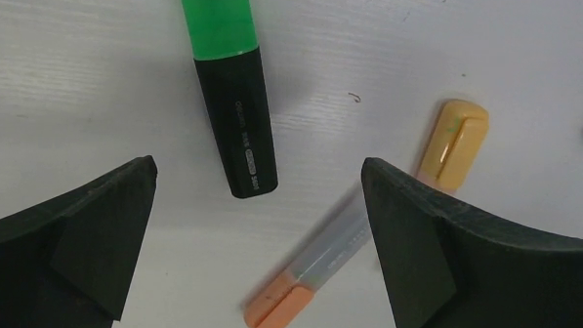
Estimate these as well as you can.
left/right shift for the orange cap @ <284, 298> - 12 millimetres to the right
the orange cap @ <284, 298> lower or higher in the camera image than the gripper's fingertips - lower
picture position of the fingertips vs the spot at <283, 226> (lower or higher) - higher
